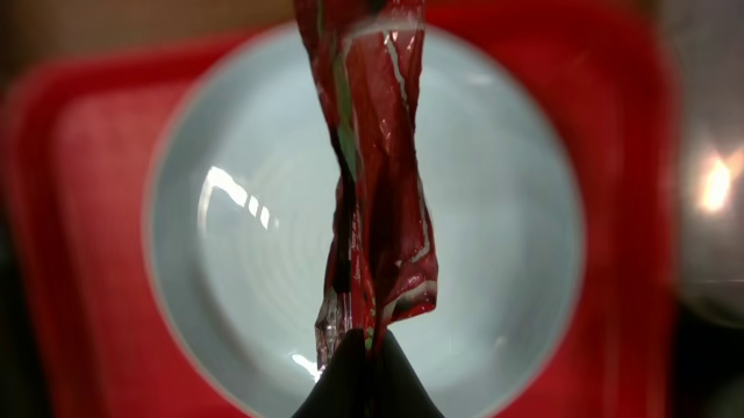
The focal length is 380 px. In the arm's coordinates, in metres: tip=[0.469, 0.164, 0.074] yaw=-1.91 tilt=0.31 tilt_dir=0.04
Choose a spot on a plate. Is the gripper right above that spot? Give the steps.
Plate: pixel (238, 209)
Where the gripper would land: (388, 264)
Error right in the picture ≈ -0.066 m
Error up in the picture ≈ 0.024 m
Picture right, in the arm's axes = (cos(yaw), sin(yaw)) = (cos(-1.91), sin(-1.91)) = (-0.333, -0.943)
Picture up, in the arm's axes = (-sin(yaw), cos(yaw)) = (0.943, -0.333)
Move = error right * picture right + error up * picture up = -0.066 * (-0.333, -0.943) + 0.024 * (0.943, -0.333) = (0.045, 0.054) m
Target = tip + move = (0.469, 0.164) + (0.045, 0.054) = (0.514, 0.218) m
Distance to move = sqrt(0.045^2 + 0.054^2) = 0.070 m
Lined up (within 0.02 m)? 0.070 >= 0.02, so no
